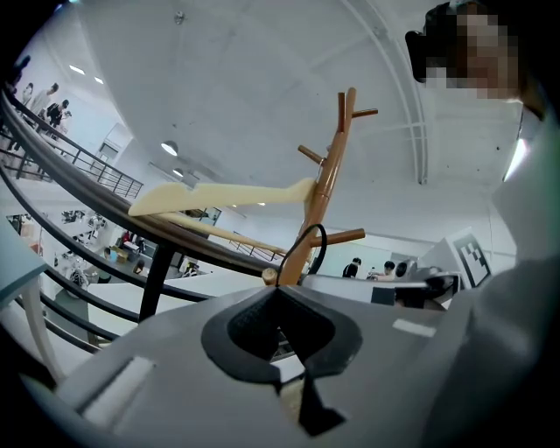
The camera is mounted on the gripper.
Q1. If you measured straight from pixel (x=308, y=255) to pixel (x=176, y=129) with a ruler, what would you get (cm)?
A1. About 537.6 centimeters.

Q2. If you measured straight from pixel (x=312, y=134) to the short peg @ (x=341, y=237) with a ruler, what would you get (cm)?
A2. About 311.7 centimeters.

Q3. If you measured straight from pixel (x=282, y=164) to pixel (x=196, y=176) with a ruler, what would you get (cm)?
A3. About 415.0 centimeters.

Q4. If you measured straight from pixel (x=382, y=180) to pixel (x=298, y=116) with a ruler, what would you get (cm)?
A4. About 252.3 centimeters.

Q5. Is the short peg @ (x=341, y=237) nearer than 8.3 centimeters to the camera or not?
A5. No.

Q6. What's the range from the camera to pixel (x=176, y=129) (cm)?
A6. About 312.1 centimeters.

